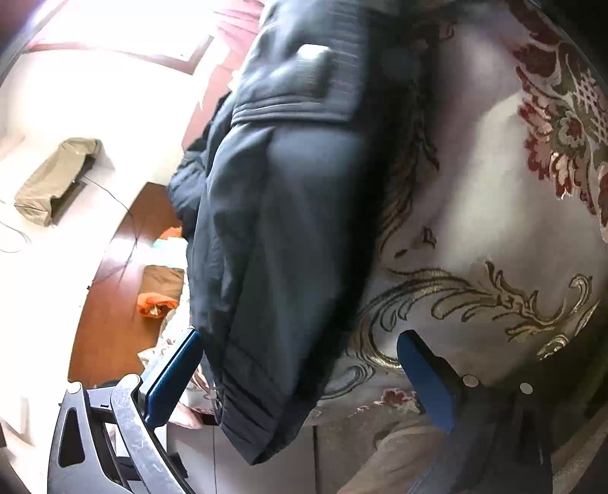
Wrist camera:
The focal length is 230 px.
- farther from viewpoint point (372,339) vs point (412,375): point (372,339)
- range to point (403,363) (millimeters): 96
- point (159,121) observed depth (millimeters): 1155
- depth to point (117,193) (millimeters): 1259
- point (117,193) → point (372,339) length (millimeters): 1865
